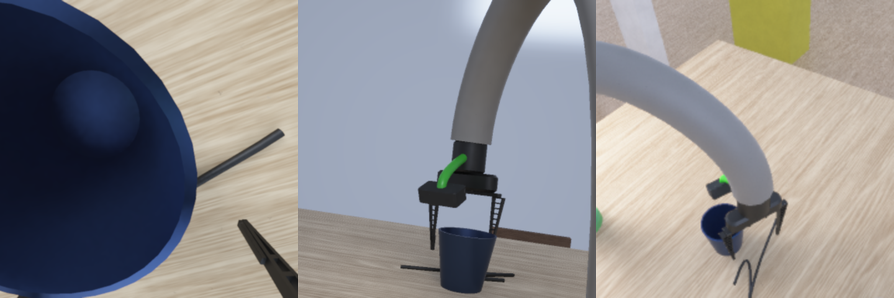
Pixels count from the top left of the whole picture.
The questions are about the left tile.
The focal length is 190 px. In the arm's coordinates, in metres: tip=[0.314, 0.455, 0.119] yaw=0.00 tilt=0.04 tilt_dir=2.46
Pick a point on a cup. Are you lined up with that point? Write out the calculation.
Cup: at (56, 153)
Going straight down, the gripper lands at: (154, 191)
Gap right in the picture ≈ -0.061 m
Gap up in the picture ≈ 0.038 m
Picture right, in the arm's axes = (cos(yaw), sin(yaw)) = (cos(0.00), sin(0.00)) = (1.000, 0.000)
Picture up, in the arm's axes = (-sin(yaw), cos(yaw)) = (0.000, 1.000)
Move = gap right × picture right + gap up × picture up = -0.061 × (1.000, 0.000) + 0.038 × (0.000, 1.000) = (-0.061, 0.038) m
New position = tip + move = (0.314, 0.455) + (-0.061, 0.038) = (0.253, 0.493) m
Length of the move = √((-0.061)² + 0.038²) = 0.072 m
Lined up (within 0.02 m)? 0.072 ≥ 0.02, so no
